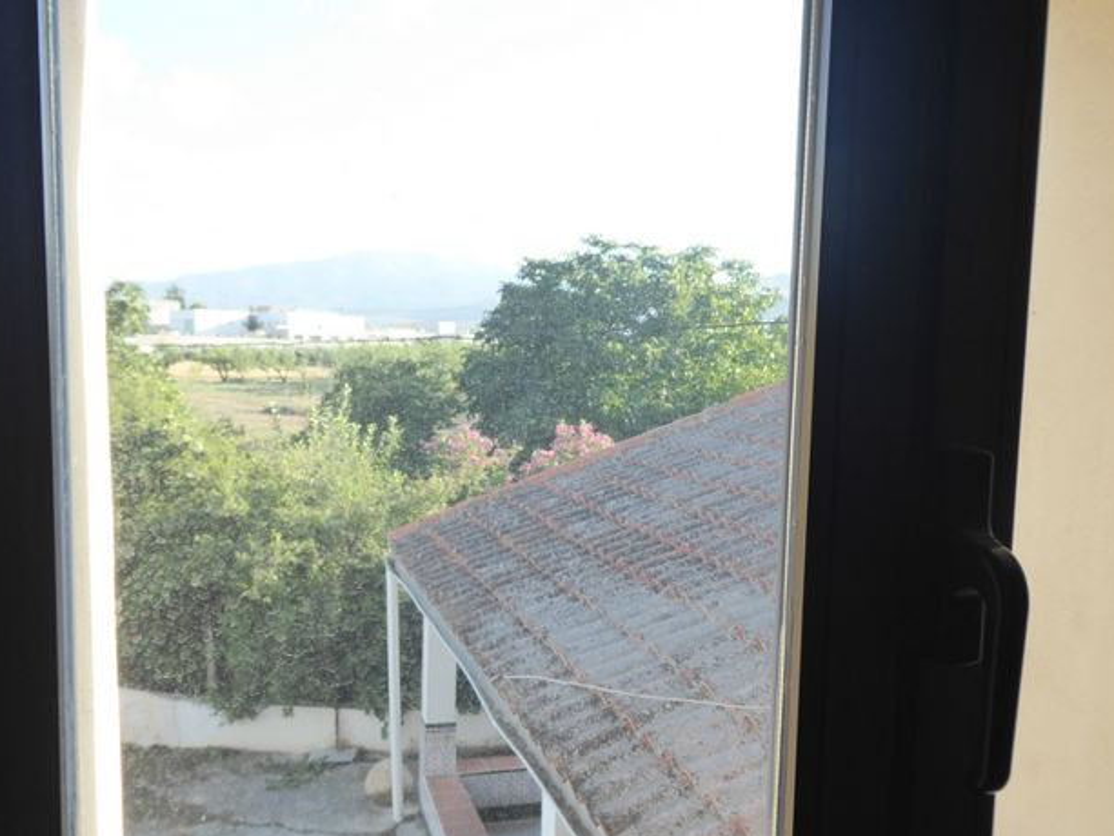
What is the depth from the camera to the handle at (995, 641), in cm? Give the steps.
Edges: (964, 446), (1006, 785)
Actual size across the line of sight ~ 18.8 cm
Size in the image = sqrt((1006 - 964)**2 + (785 - 446)**2) = 342 px
Focal length ~ 1070 px
Depth = focal length * actual size / size in the image = 1070 * 18.8 / 342 = 58.8 cm
